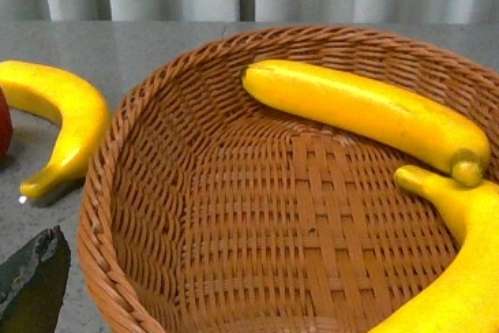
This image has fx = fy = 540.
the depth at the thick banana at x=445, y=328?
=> 21.7 centimetres
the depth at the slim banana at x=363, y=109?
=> 37.1 centimetres
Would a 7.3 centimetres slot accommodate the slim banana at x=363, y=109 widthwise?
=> Yes
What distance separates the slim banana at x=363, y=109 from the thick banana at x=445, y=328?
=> 17.8 centimetres
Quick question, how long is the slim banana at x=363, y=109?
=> 17.4 centimetres
